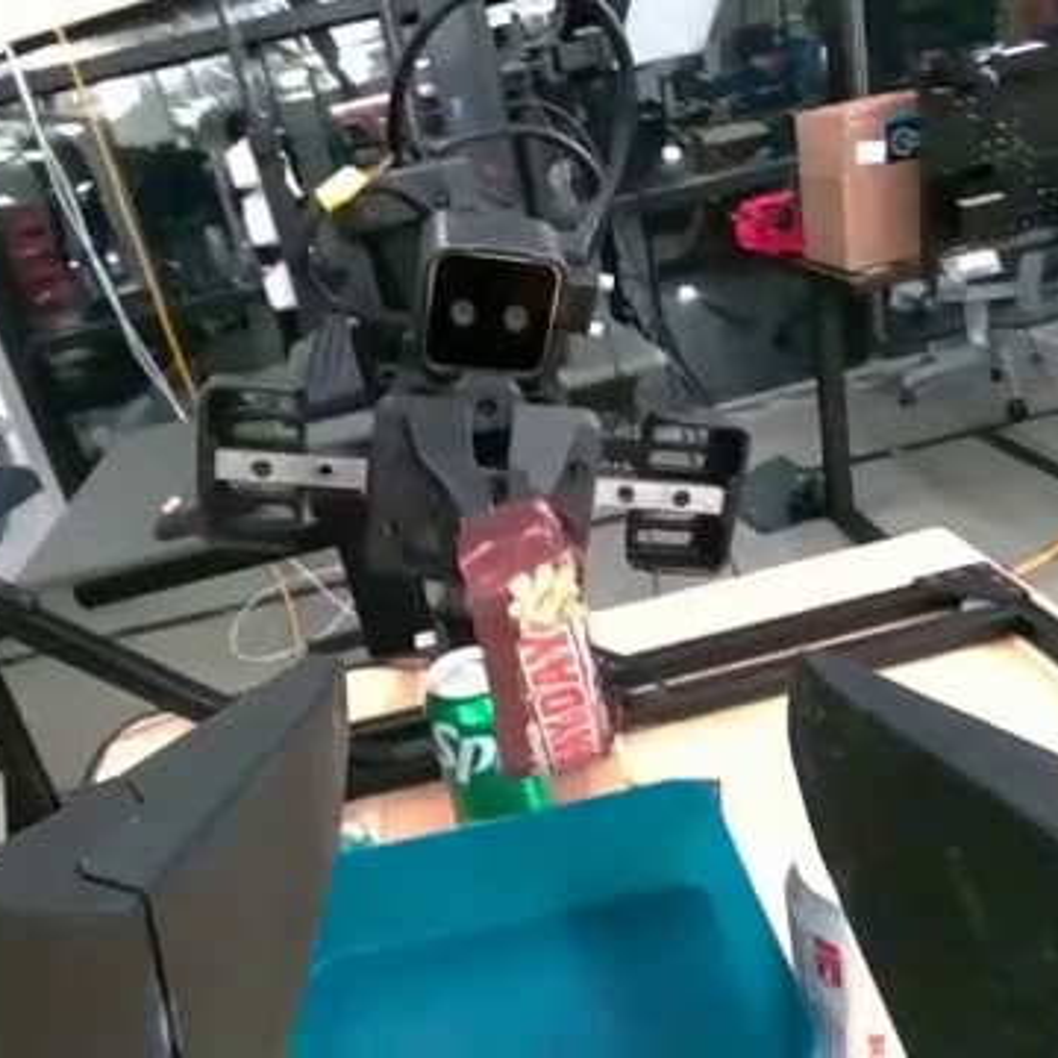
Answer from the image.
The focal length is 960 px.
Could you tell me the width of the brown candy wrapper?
about 2.5 cm
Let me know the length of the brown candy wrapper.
about 6.5 cm
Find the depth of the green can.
about 57.9 cm
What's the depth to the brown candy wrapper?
about 22.1 cm
